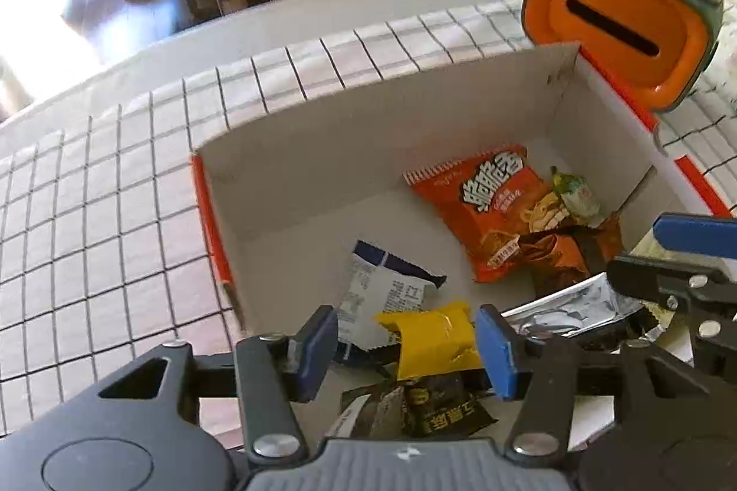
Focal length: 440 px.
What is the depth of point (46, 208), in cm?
31.6
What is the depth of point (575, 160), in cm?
34.4
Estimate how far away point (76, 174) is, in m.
0.338
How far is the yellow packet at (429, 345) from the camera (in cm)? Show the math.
Physical size: about 3.5 cm
Edge pixels: (424, 311), (434, 375)
Size in pixels = sqrt((434 - 424)^2 + (375 - 311)^2) = 65 px
Depth = focal length * physical size / size in pixels = 440 * 3.5 / 65 = 23.7 cm
